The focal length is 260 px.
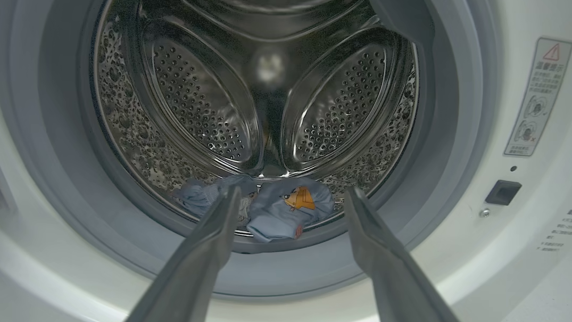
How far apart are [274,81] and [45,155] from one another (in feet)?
1.231

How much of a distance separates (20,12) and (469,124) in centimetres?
27.7

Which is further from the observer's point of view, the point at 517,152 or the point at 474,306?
the point at 474,306

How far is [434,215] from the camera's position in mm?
218

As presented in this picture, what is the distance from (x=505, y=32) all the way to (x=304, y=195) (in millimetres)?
257

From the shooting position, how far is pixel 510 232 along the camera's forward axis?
22.1 cm

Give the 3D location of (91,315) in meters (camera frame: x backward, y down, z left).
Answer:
(-0.272, 0.161, 0.203)

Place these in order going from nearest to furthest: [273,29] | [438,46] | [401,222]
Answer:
[438,46], [401,222], [273,29]

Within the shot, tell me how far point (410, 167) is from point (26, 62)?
0.929 ft

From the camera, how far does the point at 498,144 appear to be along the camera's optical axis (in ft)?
0.610

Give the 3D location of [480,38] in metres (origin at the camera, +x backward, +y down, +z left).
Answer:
(-0.146, -0.072, -0.114)

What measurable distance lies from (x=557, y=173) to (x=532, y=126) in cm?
4.9

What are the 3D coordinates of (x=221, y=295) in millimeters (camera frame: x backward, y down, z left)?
(-286, 148, 70)

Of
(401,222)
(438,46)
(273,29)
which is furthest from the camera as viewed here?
(273,29)

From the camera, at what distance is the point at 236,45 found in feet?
1.533

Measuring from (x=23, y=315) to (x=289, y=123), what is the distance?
463 millimetres

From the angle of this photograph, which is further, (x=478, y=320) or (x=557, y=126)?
(x=478, y=320)

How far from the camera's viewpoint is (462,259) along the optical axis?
0.816 ft

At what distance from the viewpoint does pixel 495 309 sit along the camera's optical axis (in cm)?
26.9

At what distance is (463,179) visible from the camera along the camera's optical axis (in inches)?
7.82

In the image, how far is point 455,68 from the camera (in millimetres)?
157

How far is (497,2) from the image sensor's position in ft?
0.455
